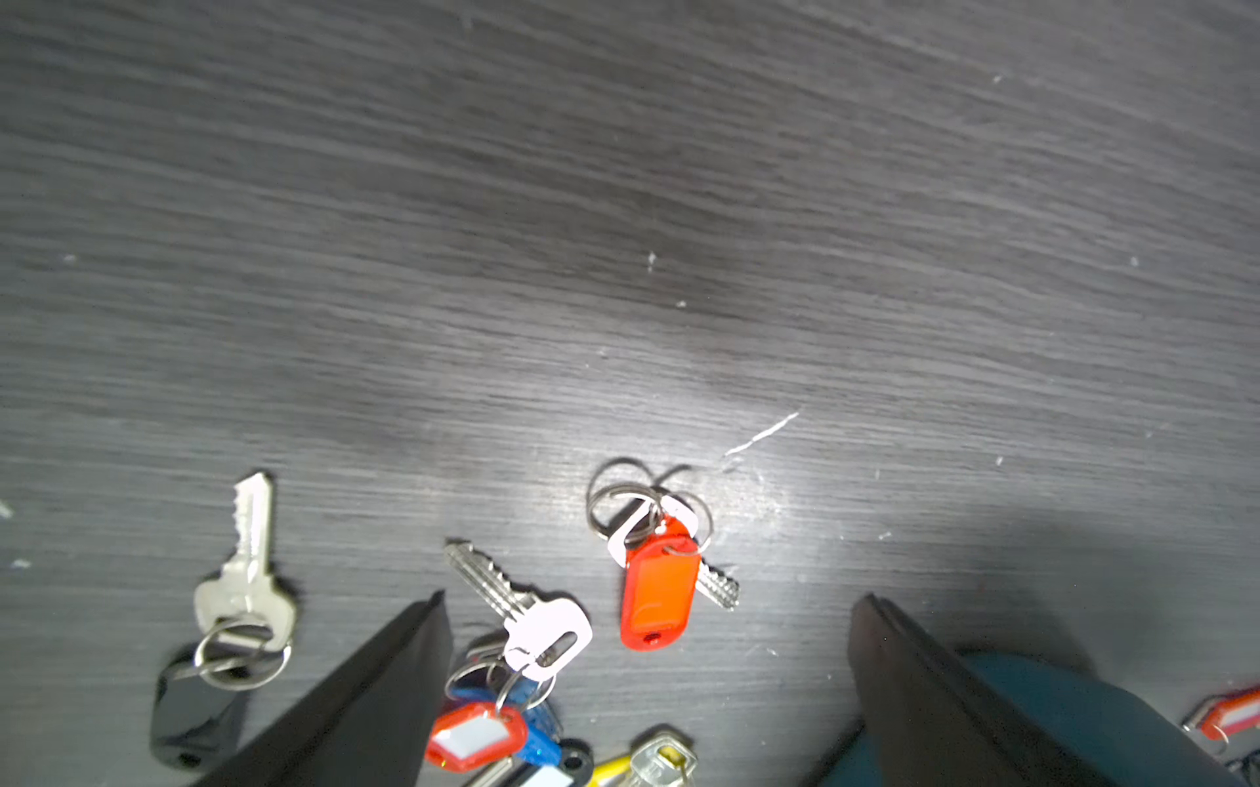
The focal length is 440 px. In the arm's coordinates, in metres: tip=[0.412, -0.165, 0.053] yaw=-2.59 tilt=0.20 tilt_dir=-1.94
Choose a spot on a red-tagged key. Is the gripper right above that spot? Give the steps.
Red-tagged key: pixel (657, 592)
Going straight down, the gripper lands at: (620, 527)
Offset right in the image ≈ 0.010 m
Offset up in the image ≈ -0.020 m
Image right, in the arm's axes = (cos(yaw), sin(yaw)) = (cos(-2.59), sin(-2.59)) = (-0.852, -0.524)
Image up, in the arm's axes = (-sin(yaw), cos(yaw)) = (0.524, -0.852)
Move = offset right × image right + offset up × image up = 0.010 × (-0.852, -0.524) + (-0.020) × (0.524, -0.852) = (-0.019, 0.012) m
Goal = tip + move = (0.412, -0.165) + (-0.019, 0.012) = (0.393, -0.153) m
Length of the move = √((-0.019)² + 0.012²) = 0.022 m
Lined up (within 0.02 m)? 0.022 ≥ 0.02, so no
